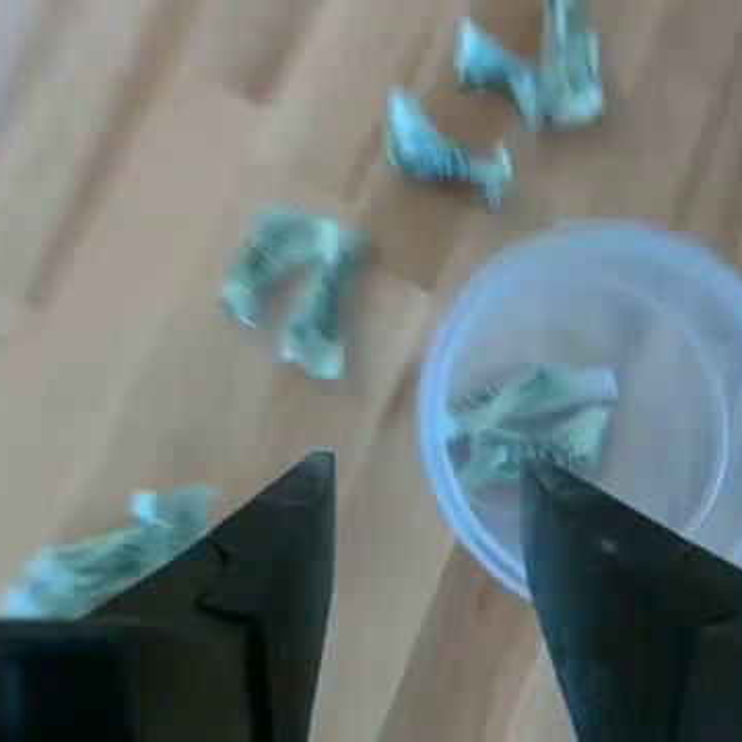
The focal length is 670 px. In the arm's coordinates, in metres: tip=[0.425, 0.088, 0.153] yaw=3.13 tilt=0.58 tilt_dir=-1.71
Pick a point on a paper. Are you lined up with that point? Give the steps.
Paper: pixel (427, 155)
Spot straight below the gripper: (373, 515)
Gap right in the picture ≈ 0.021 m
Gap up in the picture ≈ 0.140 m
Picture right, in the arm's axes = (cos(yaw), sin(yaw)) = (cos(3.13), sin(3.13)) = (-1.000, 0.012)
Picture up, in the arm's axes = (-sin(yaw), cos(yaw)) = (-0.012, -1.000)
Move = gap right × picture right + gap up × picture up = 0.021 × (-1.000, 0.012) + 0.140 × (-0.012, -1.000) = (-0.023, -0.140) m
Goal = tip + move = (0.425, 0.088) + (-0.023, -0.140) = (0.402, -0.052) m
Distance to move = √((-0.023)² + (-0.140)²) = 0.142 m
Lined up (within 0.02 m)? 0.142 ≥ 0.02, so no
